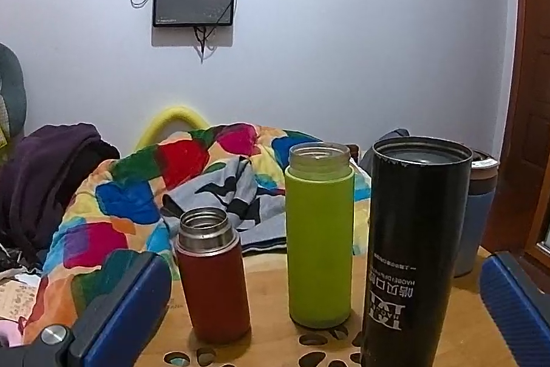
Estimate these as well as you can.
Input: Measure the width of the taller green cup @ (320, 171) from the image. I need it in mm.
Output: Roughly 59 mm.
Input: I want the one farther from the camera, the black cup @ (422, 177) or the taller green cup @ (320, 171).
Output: The taller green cup is more distant.
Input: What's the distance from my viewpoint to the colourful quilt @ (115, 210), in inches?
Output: I'd say 29.8 in.
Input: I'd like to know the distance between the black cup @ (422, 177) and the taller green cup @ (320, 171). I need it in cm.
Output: Straight line: 12.2 cm.
